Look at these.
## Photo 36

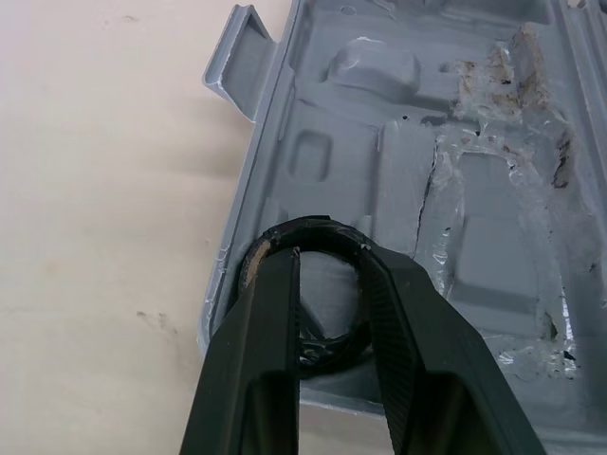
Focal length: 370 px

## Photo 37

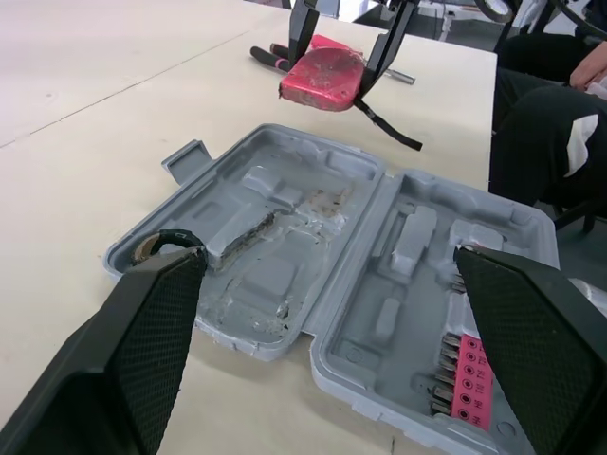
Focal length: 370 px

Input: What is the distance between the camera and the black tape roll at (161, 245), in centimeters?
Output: 23 cm.
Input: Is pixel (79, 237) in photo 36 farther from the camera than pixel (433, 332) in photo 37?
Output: No.
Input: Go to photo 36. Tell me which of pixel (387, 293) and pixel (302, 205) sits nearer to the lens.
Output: Pixel (387, 293).
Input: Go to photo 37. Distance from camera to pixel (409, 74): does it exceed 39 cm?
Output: Yes.
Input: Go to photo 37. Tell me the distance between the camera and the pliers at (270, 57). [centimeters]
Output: 50 cm.
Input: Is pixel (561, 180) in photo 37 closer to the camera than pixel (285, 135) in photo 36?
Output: No.
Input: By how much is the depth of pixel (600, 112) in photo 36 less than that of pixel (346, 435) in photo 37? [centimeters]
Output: 3 cm.
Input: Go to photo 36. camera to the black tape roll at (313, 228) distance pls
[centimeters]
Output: 11 cm.
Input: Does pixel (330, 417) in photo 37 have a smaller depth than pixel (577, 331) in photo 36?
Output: No.
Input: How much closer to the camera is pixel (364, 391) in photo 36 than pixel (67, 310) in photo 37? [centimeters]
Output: 12 cm.
